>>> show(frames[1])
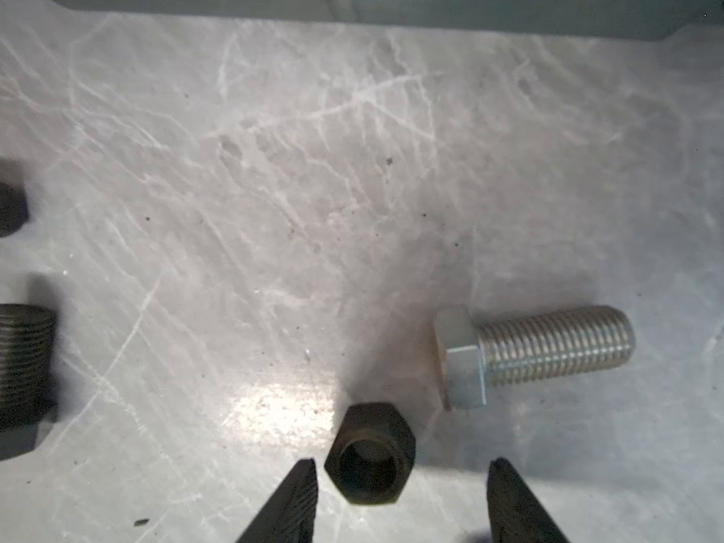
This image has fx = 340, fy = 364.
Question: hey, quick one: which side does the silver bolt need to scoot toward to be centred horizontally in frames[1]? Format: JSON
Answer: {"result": "left"}

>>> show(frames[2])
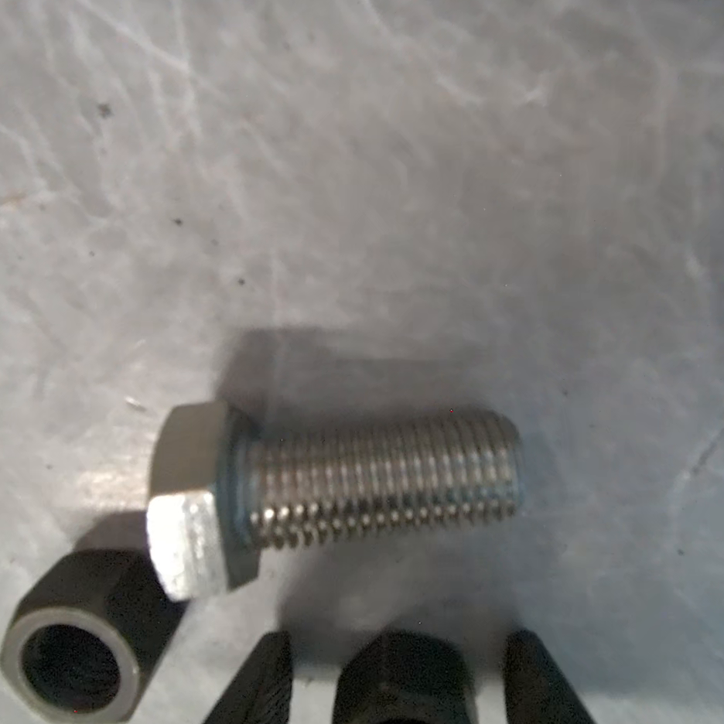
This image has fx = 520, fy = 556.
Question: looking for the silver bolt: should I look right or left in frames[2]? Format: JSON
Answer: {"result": "left"}

